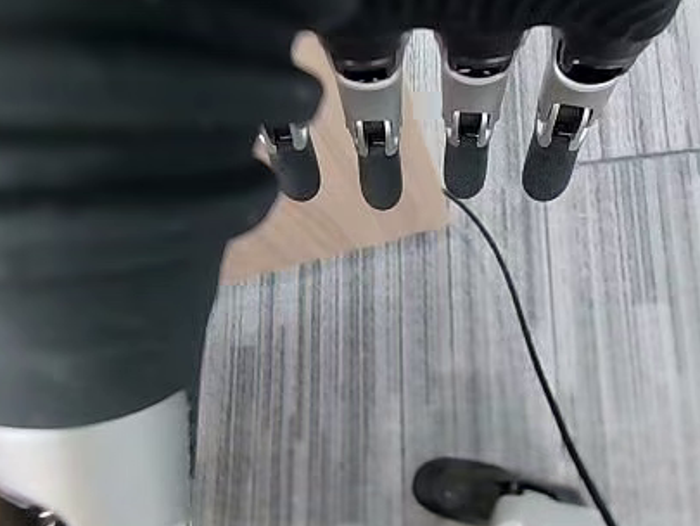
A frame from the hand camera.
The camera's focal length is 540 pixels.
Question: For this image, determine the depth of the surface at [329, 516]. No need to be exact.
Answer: Approximately 24 in.

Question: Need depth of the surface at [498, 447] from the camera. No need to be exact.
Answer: Estimated at 23 in.

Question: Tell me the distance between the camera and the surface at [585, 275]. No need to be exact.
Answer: Roughly 25 in from the viewpoint.

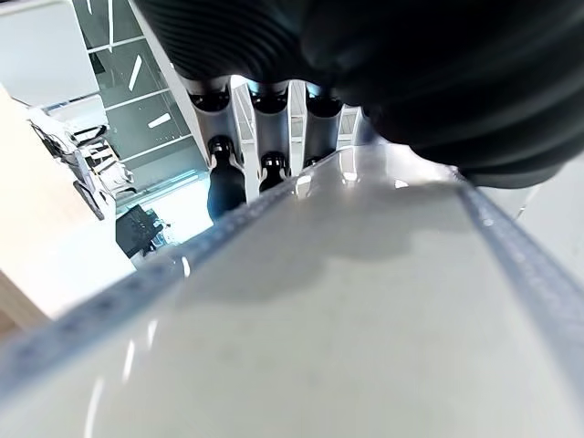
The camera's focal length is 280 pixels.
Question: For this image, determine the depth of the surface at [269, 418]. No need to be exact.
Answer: Approximately 2 in.

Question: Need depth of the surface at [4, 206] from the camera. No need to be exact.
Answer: Estimated at 8 in.

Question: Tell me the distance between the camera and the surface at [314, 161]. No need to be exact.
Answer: Roughly 6 in from the viewpoint.

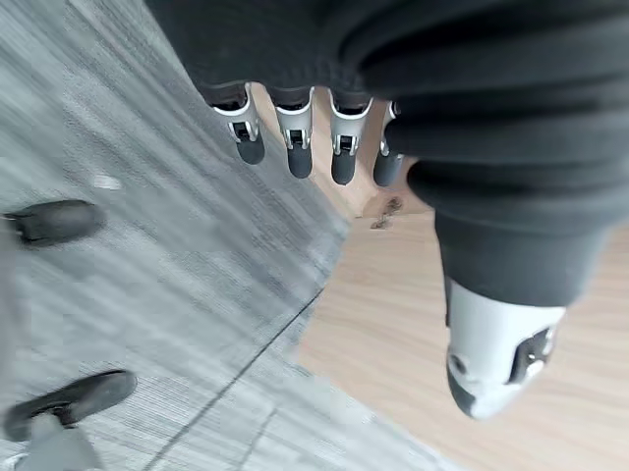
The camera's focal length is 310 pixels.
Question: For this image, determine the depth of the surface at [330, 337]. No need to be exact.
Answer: Approximately 27 in.

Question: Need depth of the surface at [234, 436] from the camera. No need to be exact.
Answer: Estimated at 28 in.

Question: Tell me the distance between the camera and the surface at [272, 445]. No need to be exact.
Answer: Roughly 31 in from the viewpoint.

